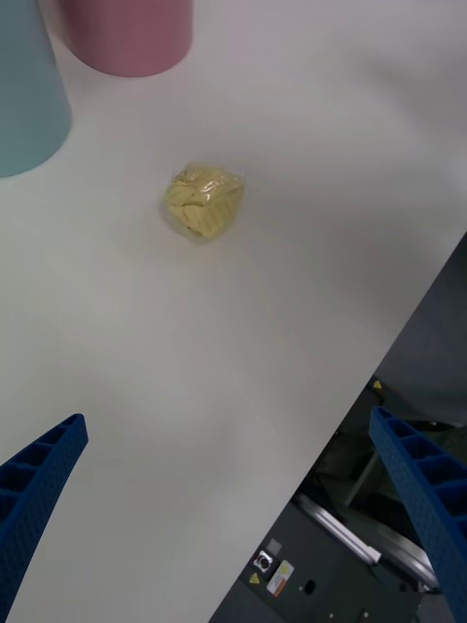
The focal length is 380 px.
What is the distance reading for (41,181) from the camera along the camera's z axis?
372 millimetres

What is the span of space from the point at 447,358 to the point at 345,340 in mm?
1168

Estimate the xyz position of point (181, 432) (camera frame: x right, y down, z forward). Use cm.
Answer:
(-4.2, 9.8, 31.6)

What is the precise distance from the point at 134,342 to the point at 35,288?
0.334 ft

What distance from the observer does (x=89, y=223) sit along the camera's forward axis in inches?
14.38

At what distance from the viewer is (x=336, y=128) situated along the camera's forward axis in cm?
44.1

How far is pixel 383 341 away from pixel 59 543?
12.59 inches

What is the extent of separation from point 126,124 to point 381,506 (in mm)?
556

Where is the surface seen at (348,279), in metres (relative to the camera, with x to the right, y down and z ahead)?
(0.116, -0.034, 0.381)

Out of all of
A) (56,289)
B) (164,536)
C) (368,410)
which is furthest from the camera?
(368,410)

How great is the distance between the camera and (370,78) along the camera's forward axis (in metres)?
0.475

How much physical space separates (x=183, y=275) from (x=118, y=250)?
0.217 feet

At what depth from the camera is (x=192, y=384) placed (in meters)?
0.329

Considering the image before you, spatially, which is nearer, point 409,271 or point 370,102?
point 409,271

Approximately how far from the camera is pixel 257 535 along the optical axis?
11.81 inches

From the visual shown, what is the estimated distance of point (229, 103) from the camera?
0.433m

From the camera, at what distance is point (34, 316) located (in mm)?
331

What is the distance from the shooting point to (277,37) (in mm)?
477

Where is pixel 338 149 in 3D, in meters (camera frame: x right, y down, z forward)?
(0.120, -0.186, 0.432)

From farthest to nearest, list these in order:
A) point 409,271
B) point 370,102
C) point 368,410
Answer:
point 368,410, point 370,102, point 409,271

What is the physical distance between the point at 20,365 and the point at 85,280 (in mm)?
90

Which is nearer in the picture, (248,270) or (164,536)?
(164,536)
